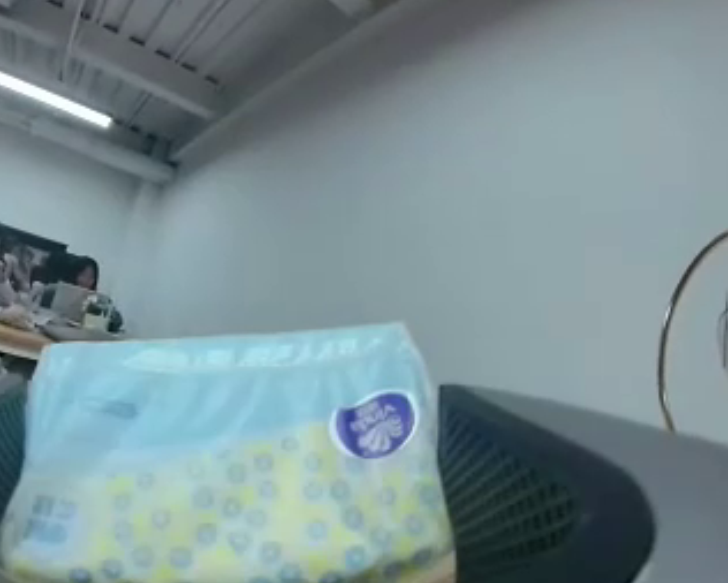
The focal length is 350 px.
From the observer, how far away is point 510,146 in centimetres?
123.0

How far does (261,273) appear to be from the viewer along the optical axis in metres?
1.96

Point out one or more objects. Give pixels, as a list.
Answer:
- pack [220, 457]

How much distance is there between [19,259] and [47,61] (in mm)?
2062

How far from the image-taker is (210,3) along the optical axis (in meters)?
1.73

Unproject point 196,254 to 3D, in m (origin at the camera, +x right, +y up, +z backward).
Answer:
(-1.263, 0.260, -2.471)

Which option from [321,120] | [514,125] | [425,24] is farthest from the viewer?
[321,120]

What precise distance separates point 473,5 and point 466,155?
0.75 m

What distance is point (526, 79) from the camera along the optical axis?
119.7 centimetres

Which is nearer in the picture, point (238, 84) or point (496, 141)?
point (496, 141)

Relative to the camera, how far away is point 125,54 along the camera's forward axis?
1900mm

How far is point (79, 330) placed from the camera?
41.09 inches

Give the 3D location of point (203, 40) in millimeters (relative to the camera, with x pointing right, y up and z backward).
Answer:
(-1109, 1956, -2062)

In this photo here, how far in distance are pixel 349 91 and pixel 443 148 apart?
0.75m

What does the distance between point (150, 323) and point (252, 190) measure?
63.75 inches

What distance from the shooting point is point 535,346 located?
1112 millimetres

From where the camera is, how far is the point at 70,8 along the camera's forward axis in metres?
1.42

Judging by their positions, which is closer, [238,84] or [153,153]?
[238,84]
